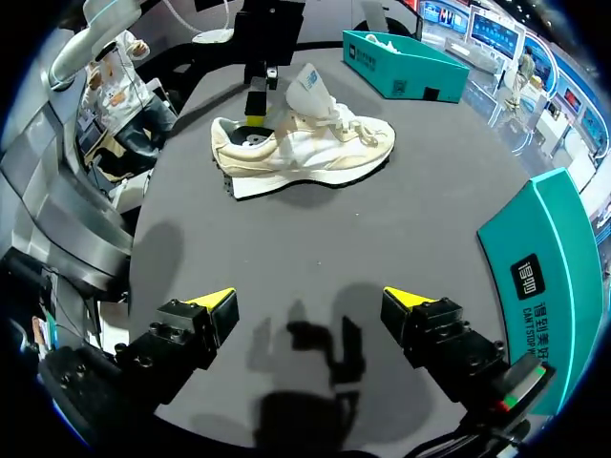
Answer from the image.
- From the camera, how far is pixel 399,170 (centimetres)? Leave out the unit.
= 32
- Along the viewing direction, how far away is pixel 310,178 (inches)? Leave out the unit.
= 12
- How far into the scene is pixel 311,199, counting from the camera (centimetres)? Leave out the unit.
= 30
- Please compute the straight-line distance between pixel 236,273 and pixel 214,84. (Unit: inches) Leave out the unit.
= 30
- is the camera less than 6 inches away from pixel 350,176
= no
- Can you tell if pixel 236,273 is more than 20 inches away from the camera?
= no
